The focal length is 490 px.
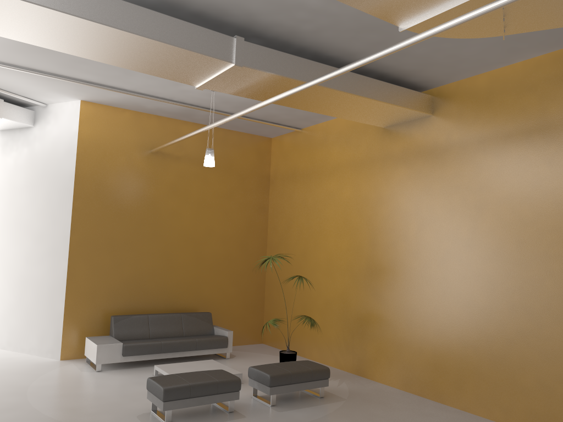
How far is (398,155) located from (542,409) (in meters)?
3.97

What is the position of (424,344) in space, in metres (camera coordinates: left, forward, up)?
(-2.06, 7.00, -1.92)

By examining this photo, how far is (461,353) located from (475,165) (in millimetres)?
2524

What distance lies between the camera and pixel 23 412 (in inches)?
222

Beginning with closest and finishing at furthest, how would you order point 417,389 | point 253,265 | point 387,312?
1. point 417,389
2. point 387,312
3. point 253,265

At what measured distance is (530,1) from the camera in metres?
3.99

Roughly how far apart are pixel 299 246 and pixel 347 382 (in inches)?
115

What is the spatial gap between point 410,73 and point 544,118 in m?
1.80

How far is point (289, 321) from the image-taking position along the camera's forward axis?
9.75 metres

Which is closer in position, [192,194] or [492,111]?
[492,111]

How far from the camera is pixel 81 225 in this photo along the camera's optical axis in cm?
850

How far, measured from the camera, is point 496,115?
636 centimetres

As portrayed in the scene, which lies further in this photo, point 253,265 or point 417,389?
point 253,265

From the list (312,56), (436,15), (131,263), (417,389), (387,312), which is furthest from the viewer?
(131,263)

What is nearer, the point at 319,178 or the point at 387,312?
the point at 387,312

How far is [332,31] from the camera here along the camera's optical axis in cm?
553

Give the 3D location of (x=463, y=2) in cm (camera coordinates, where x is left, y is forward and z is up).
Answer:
(-149, 397, 170)

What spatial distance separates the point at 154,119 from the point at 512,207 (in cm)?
646

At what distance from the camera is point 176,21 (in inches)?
196

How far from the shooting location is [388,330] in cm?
759

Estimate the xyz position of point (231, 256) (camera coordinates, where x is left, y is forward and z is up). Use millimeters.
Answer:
(1036, 10153, -956)

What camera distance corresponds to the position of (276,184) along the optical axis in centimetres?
1056

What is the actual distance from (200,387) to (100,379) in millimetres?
2284
